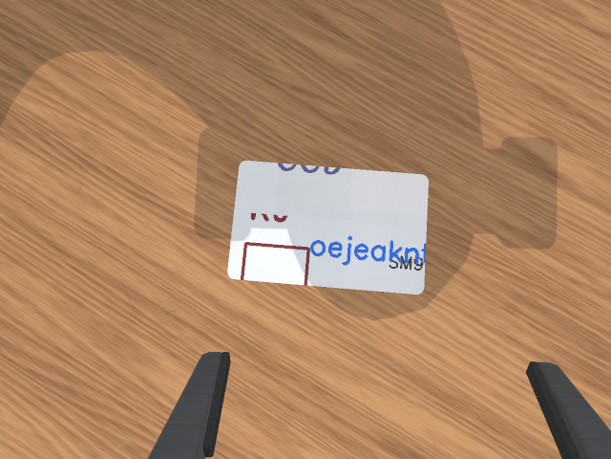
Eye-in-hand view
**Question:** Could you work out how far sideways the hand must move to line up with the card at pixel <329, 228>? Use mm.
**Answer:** Left 13 mm.

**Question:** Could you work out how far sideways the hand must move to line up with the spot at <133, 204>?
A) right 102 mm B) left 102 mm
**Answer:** B

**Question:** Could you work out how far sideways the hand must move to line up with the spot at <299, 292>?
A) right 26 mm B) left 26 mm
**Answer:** B

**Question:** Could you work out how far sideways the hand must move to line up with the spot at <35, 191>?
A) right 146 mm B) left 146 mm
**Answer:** B

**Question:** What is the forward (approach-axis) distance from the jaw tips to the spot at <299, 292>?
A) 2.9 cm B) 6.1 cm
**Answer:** B

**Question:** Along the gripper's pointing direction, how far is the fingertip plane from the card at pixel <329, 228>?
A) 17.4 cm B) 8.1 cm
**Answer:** B

